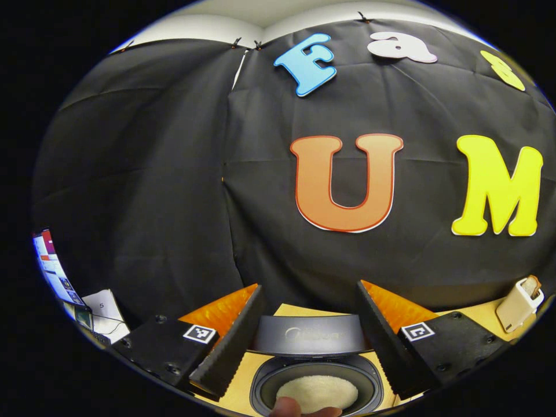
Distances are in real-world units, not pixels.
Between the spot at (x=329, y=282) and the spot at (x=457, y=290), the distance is 16.3 inches.
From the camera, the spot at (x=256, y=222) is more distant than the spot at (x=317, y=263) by 4.0 inches.
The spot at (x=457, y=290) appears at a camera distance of 11.0 inches.
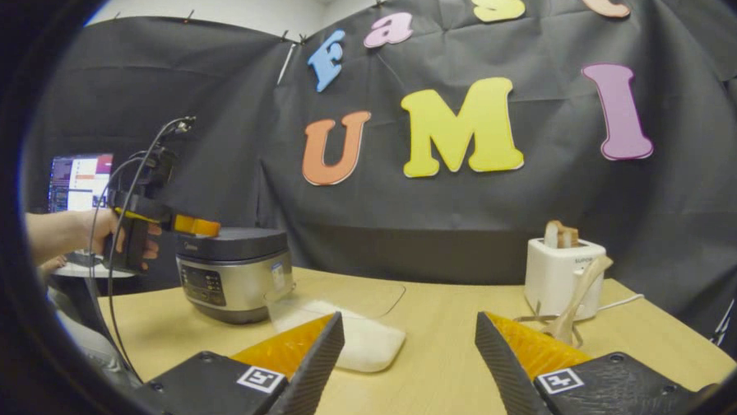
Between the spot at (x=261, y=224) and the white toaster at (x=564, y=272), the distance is 51.5 inches.
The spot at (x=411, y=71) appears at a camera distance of 34.2 inches.
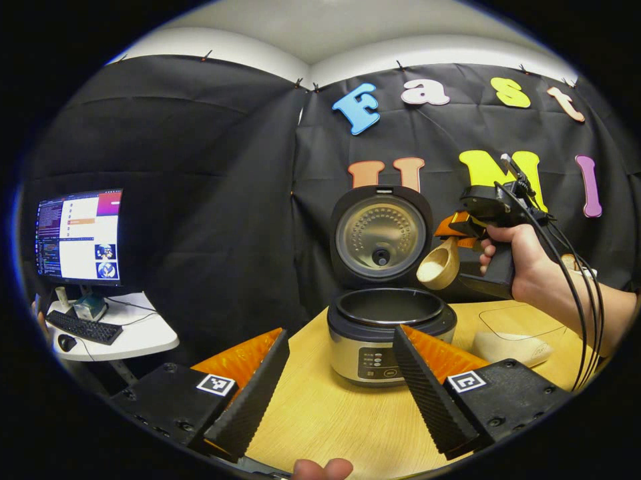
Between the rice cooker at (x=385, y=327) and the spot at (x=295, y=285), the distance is 30.5 inches.
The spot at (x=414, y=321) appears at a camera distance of 10.3 inches.
